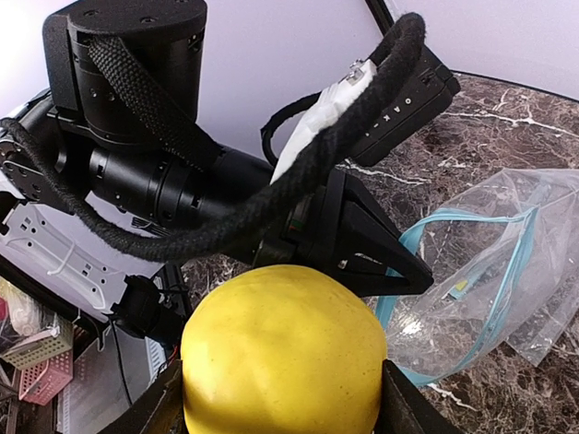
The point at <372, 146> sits 4.6in from the camera.
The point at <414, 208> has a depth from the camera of 16.4in.
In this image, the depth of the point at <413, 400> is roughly 2.7in.
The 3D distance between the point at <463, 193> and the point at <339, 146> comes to 15.2in.
